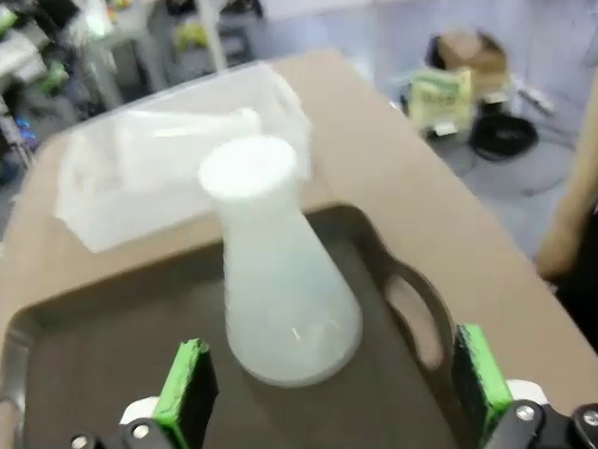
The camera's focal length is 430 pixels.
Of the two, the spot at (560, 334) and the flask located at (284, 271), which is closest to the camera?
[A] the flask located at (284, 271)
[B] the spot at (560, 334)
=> A
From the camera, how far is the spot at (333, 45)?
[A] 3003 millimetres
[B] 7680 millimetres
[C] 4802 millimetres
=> A
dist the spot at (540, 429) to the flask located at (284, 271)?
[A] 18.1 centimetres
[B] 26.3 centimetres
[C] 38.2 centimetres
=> A
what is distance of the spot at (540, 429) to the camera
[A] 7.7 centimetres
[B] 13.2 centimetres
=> A
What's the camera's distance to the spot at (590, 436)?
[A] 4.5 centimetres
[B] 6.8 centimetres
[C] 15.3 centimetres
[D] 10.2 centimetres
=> B
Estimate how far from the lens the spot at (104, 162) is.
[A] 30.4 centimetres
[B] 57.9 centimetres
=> B
